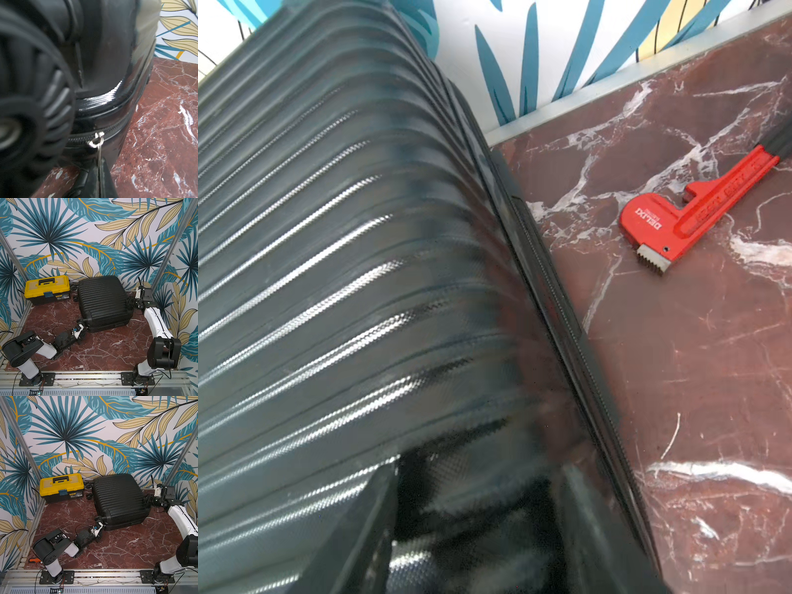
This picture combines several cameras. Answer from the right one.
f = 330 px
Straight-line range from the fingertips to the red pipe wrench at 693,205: 0.265 m.
